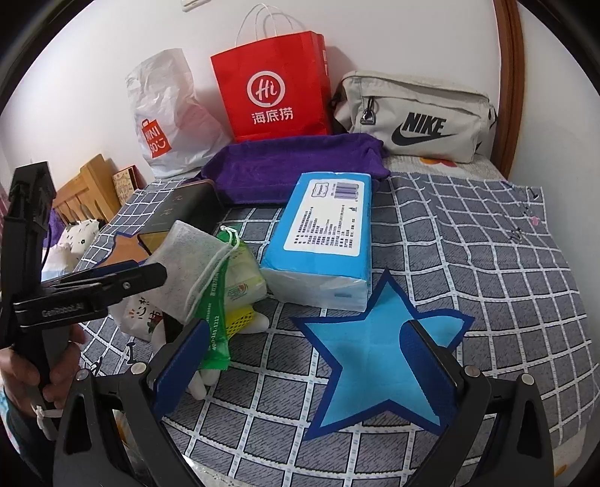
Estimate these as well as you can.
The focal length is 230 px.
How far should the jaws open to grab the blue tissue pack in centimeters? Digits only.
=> 8.7
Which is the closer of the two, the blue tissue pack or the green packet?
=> green packet
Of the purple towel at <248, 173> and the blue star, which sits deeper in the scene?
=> purple towel
